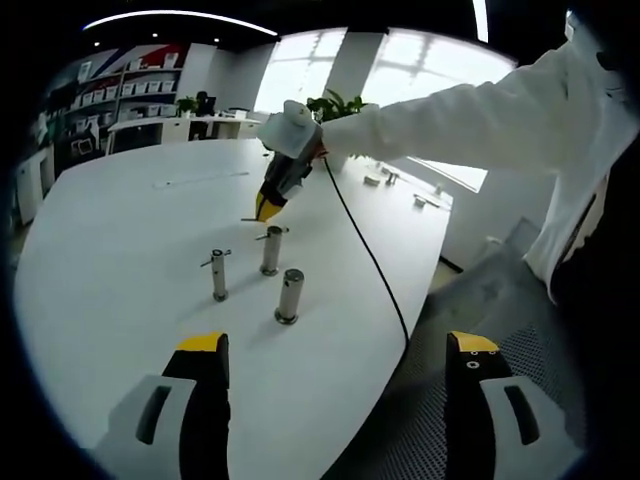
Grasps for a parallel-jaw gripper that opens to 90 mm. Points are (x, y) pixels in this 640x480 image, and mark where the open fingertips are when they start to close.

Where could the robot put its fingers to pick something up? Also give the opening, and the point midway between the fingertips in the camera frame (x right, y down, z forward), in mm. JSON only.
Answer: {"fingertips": [[258, 244], [283, 257]], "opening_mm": 39, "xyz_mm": [-79, 9, 260]}

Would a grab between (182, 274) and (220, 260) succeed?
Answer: No

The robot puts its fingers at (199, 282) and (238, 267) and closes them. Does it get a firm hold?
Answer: Yes

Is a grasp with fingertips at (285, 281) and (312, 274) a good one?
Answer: No

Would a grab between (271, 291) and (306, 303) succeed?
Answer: Yes

